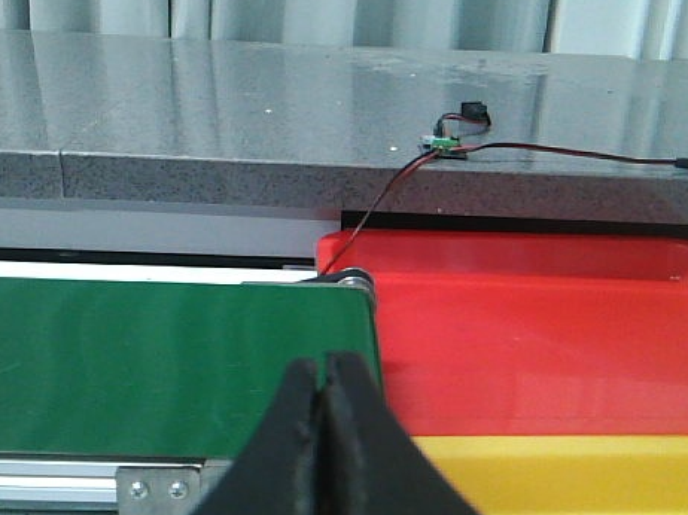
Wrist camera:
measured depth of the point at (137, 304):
0.40 meters
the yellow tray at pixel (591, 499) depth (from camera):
0.37 meters
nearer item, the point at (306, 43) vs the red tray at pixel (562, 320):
The red tray at pixel (562, 320)
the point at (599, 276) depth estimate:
0.61 meters
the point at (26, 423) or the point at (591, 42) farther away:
The point at (591, 42)
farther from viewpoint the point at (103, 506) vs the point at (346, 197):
The point at (346, 197)
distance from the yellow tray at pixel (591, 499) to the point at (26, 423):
0.27 meters
